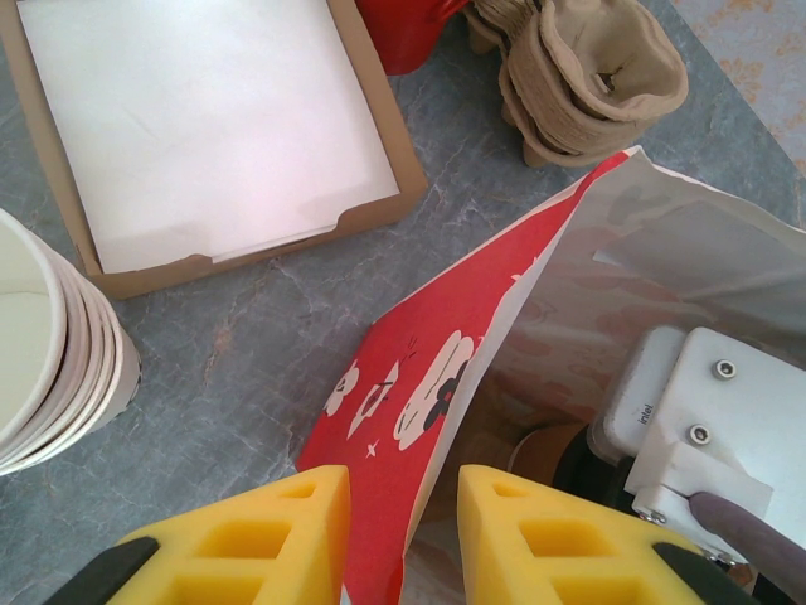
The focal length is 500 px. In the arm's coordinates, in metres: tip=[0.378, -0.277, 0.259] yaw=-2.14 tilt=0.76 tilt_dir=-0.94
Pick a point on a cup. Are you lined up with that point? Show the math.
Cup: at (543, 451)
Spot straight below the gripper: (392, 483)
Offset right in the picture ≈ 0.145 m
Offset up in the picture ≈ -0.004 m
Picture right, in the arm's axes = (cos(yaw), sin(yaw)) = (cos(-2.14), sin(-2.14)) = (-0.539, -0.842)
Picture up, in the arm's axes = (-sin(yaw), cos(yaw)) = (0.842, -0.539)
Move = offset right × picture right + offset up × picture up = 0.145 × (-0.539, -0.842) + (-0.004) × (0.842, -0.539) = (-0.082, -0.120) m
New position = tip + move = (0.378, -0.277) + (-0.082, -0.120) = (0.296, -0.397) m
Distance to move = √((-0.082)² + (-0.120)²) = 0.145 m
Lined up (within 0.02 m)? 0.145 ≥ 0.02, so no
